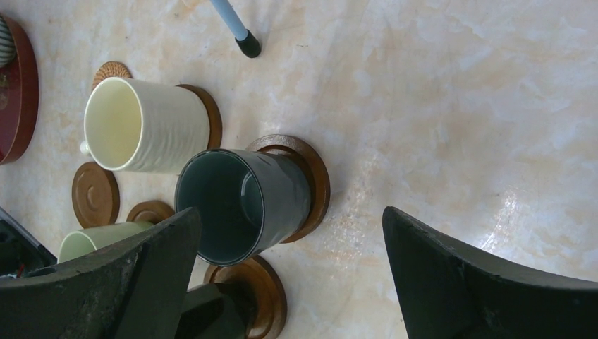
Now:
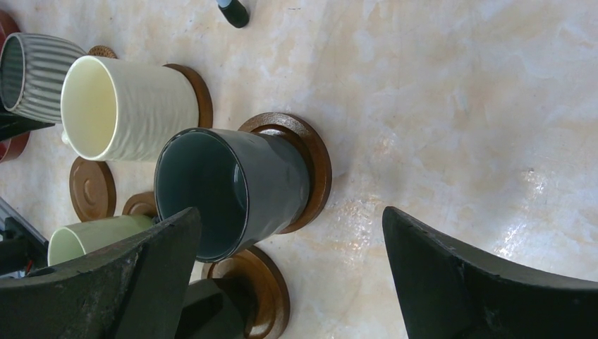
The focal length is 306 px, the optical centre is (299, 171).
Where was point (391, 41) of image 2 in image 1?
[385, 81]
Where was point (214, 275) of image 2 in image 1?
[216, 280]
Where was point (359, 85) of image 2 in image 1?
[357, 116]
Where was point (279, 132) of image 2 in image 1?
[285, 152]
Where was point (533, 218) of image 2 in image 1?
[498, 235]
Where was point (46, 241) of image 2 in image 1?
[40, 245]
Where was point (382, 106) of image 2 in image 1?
[376, 135]
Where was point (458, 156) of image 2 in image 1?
[438, 181]
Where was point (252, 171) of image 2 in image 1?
[267, 188]
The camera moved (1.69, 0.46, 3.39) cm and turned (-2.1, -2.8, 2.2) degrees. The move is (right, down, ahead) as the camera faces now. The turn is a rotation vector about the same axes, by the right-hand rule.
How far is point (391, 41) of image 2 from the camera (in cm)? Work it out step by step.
Match in image 1: (385, 81)
Lens distortion: small
Without the rotation = (385, 81) rotated by (2.1, 2.8, -2.2) degrees = (399, 64)
Shift in y = 64 - 41 = 23 px
Pixels from centre = 64 - 171 = -107 px
Depth = (focal length * move down - pixels from centre * move ahead) / shift = (306 * 0.46 - (-107) * 3.39) / 23 = (140.76 - (-362.73)) / 23 = 503.49 / 23 = 21.9 cm
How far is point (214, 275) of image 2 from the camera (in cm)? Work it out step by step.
Match in image 1: (216, 280)
Lens distortion: small
Without the rotation = (216, 280) rotated by (2.1, 2.8, -2.2) degrees = (237, 269)
Shift in x = 237 - 214 = 23 px
Pixels from centre = 237 - 299 = -62 px
Depth = (focal length * move right - pixels from centre * move ahead) / shift = (306 * 1.69 - (-62) * 3.39) / 23 = (517.14 - (-210.18)) / 23 = 727.32 / 23 = 31.6 cm
